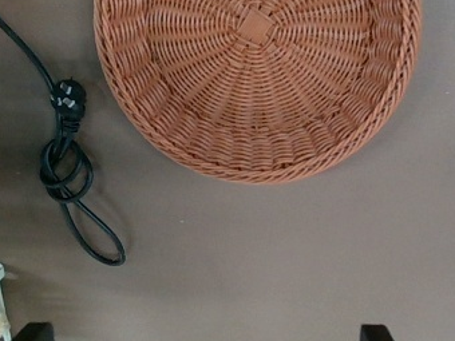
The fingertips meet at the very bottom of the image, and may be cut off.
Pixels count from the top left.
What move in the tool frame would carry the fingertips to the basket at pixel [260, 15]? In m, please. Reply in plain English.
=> Measured from the fingertips in the gripper's frame, the basket at pixel [260, 15] lies 0.024 m to the right, 0.139 m up and 0.360 m forward.
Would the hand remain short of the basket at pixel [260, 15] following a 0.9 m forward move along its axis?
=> nope
